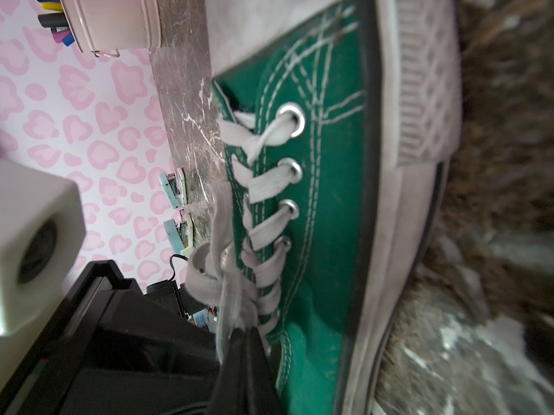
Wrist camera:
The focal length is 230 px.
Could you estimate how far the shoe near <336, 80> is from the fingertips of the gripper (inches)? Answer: Estimated at 3.6 inches.
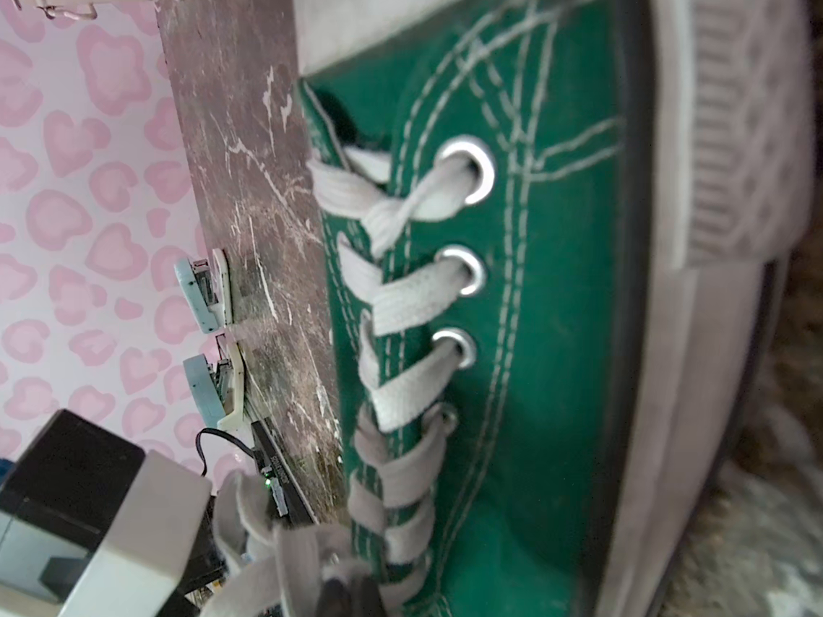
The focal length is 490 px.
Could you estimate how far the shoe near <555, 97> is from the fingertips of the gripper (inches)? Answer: Estimated at 3.5 inches.
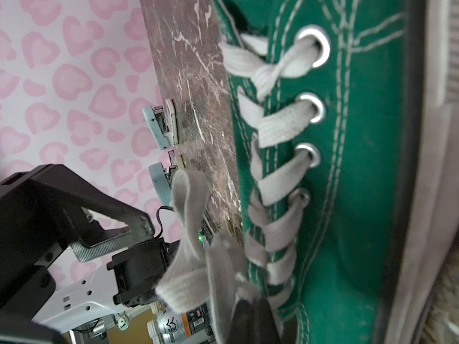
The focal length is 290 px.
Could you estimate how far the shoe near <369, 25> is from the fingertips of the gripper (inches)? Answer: Estimated at 3.4 inches.
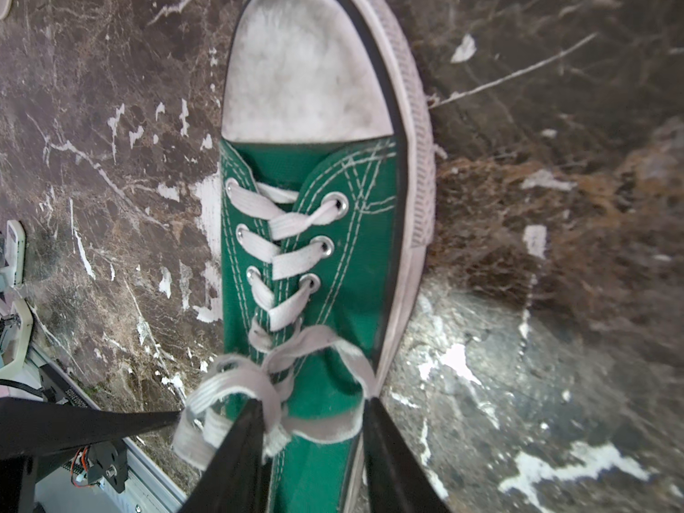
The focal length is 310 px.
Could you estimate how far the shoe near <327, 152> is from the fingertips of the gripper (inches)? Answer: Estimated at 3.1 inches.
